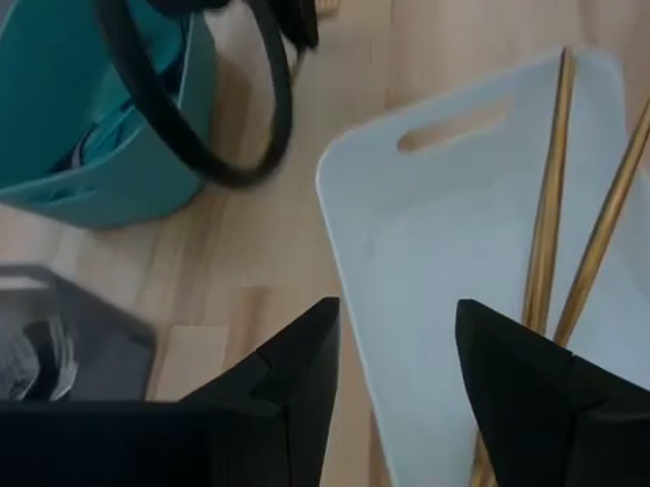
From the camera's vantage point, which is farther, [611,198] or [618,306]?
[618,306]

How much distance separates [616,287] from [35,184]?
0.327m

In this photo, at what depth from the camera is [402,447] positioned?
0.714 feet

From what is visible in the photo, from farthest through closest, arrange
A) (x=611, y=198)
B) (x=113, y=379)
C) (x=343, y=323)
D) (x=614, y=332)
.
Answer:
(x=113, y=379), (x=343, y=323), (x=614, y=332), (x=611, y=198)

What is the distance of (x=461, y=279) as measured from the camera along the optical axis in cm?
24.0

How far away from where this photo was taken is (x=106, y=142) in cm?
36.1

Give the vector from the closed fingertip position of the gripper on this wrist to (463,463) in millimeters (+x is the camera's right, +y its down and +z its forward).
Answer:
(47, 86, 96)

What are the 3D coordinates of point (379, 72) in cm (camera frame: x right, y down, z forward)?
(4.1, -12.7, 32.3)

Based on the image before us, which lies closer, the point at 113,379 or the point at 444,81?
the point at 113,379

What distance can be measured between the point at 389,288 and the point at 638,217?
131mm

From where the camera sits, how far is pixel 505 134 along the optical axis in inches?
8.73

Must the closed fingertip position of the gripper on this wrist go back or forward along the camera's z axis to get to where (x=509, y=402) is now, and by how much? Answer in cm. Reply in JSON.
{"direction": "back", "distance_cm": 3.3}

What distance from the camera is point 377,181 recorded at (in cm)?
23.4

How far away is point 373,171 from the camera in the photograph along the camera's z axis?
22.5cm

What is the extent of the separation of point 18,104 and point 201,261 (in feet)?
0.621

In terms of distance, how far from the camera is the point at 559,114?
18.1cm

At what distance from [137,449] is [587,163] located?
241mm

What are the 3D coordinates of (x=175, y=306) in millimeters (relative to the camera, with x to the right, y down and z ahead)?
(-97, 41, 297)

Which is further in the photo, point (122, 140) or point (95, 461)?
point (122, 140)

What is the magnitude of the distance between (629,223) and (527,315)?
0.076 metres

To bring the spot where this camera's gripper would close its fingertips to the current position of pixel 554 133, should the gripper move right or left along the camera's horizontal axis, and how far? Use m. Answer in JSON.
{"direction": "right", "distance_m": 0.079}

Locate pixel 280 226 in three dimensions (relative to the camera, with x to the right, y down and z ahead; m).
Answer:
(-0.028, -0.011, 0.296)

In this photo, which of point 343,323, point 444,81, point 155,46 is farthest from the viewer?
point 155,46

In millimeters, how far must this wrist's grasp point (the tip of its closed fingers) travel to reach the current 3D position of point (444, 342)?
134

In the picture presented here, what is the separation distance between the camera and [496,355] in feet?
0.260

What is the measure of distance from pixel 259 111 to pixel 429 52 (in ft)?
0.446

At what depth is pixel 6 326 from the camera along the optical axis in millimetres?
326
